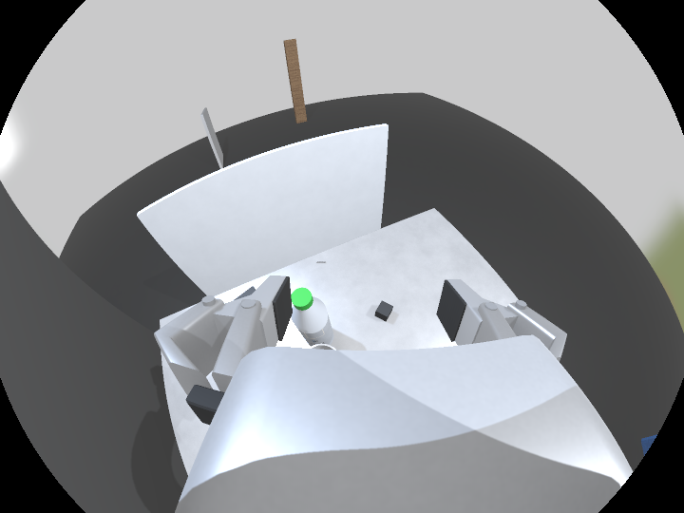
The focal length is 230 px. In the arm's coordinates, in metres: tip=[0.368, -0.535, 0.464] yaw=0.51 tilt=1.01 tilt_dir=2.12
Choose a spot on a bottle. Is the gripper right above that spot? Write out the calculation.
Bottle: at (311, 317)
Spot straight below the gripper: (358, 382)
Error right in the picture: about -0.071 m
Error up in the picture: about 0.080 m
Picture right, in the arm's axes = (cos(yaw), sin(yaw)) = (cos(0.51), sin(0.51)) = (0.873, 0.488)
Picture up, in the arm's axes = (-sin(yaw), cos(yaw)) = (-0.488, 0.873)
Move = error right * picture right + error up * picture up = -0.071 * (0.873, 0.488) + 0.080 * (-0.488, 0.873) = (-0.101, 0.035) m
New position = tip + move = (0.368, -0.535) + (-0.101, 0.035) = (0.267, -0.500) m
Distance to move = sqrt((-0.101)^2 + 0.035^2) = 0.107 m
Lined up (within 0.02 m)? 0.107 >= 0.02, so no
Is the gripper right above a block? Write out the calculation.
Block: at (384, 311)
Spot straight below the gripper: (358, 382)
Error right in the picture: about 0.053 m
Error up in the picture: about 0.144 m
Picture right, in the arm's axes = (cos(yaw), sin(yaw)) = (cos(0.51), sin(0.51)) = (0.873, 0.488)
Picture up, in the arm's axes = (-sin(yaw), cos(yaw)) = (-0.488, 0.873)
Move = error right * picture right + error up * picture up = 0.053 * (0.873, 0.488) + 0.144 * (-0.488, 0.873) = (-0.024, 0.152) m
New position = tip + move = (0.368, -0.535) + (-0.024, 0.152) = (0.344, -0.383) m
Distance to move = sqrt((-0.024)^2 + 0.152^2) = 0.154 m
Lined up (within 0.02 m)? 0.154 >= 0.02, so no
